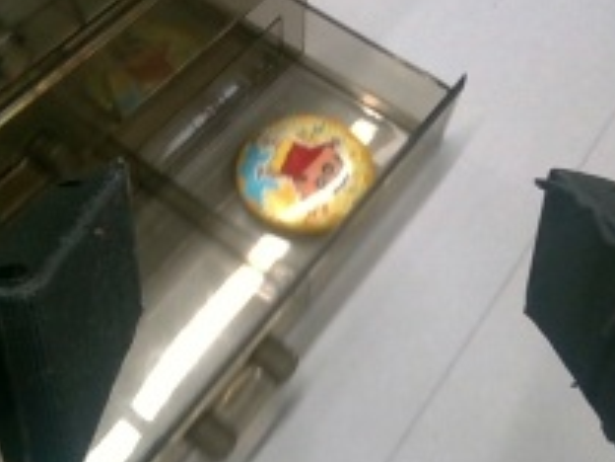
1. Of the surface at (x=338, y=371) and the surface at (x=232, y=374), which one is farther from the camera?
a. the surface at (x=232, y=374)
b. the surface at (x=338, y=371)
b. the surface at (x=338, y=371)
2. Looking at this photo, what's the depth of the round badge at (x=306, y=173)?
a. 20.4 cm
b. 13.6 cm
a. 20.4 cm
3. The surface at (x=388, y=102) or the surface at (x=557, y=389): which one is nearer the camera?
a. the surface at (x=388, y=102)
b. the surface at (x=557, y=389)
b. the surface at (x=557, y=389)
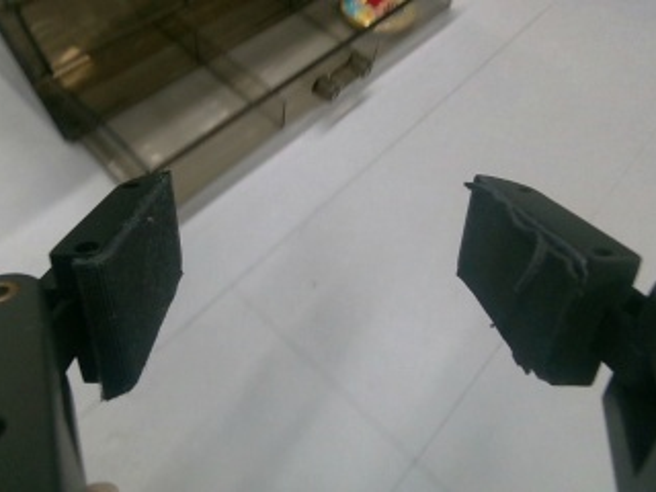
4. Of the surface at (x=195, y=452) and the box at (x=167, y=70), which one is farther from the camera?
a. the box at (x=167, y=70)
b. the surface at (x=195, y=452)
a. the box at (x=167, y=70)
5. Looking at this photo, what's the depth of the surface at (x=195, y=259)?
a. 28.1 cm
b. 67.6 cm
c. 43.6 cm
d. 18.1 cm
d. 18.1 cm
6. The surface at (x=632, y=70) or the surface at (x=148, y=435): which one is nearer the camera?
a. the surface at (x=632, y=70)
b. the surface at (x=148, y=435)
b. the surface at (x=148, y=435)
